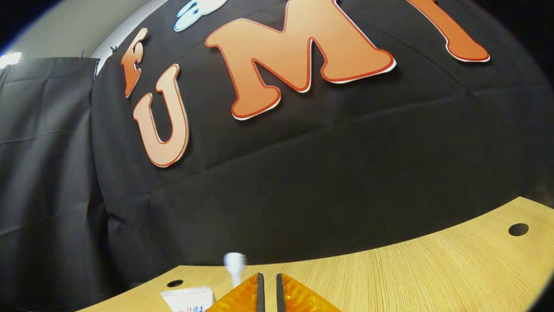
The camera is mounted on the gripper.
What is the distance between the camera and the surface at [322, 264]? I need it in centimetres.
around 37.1 cm
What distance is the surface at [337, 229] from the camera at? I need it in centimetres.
around 39.3 cm
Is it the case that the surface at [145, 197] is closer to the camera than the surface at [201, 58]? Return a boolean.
false
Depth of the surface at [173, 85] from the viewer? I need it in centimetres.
around 53.4 cm
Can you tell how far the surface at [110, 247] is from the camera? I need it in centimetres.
around 58.2 cm
